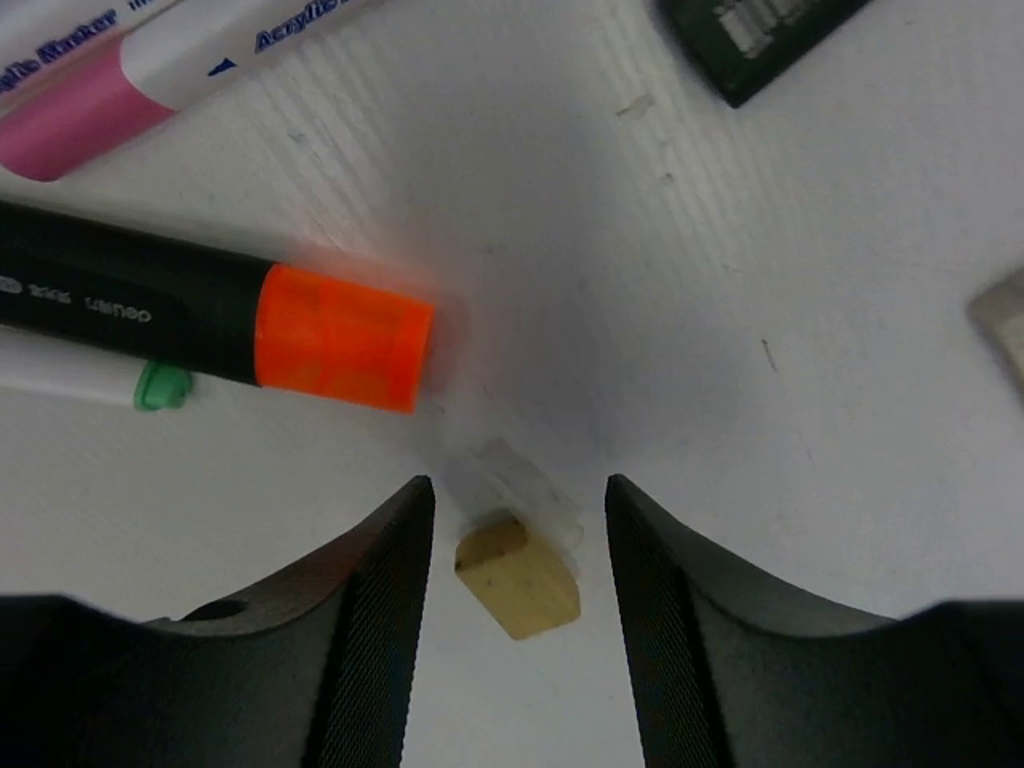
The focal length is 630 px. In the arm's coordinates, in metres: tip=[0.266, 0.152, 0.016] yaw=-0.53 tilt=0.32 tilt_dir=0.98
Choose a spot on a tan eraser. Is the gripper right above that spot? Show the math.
Tan eraser: at (517, 573)
Going straight down, the gripper lands at: (518, 448)
Error right in the picture ≈ -0.001 m
Error up in the picture ≈ -0.032 m
Picture right, in the arm's axes = (cos(yaw), sin(yaw)) = (cos(-0.53), sin(-0.53)) = (0.863, -0.506)
Picture up, in the arm's axes = (-sin(yaw), cos(yaw)) = (0.506, 0.863)
Move = error right × picture right + error up × picture up = -0.001 × (0.863, -0.506) + (-0.032) × (0.506, 0.863) = (-0.017, -0.027) m
Target = tip + move = (0.266, 0.152) + (-0.017, -0.027) = (0.249, 0.125) m
Distance to move = √((-0.017)² + (-0.027)²) = 0.032 m
Lined up (within 0.02 m)? 0.032 ≥ 0.02, so no
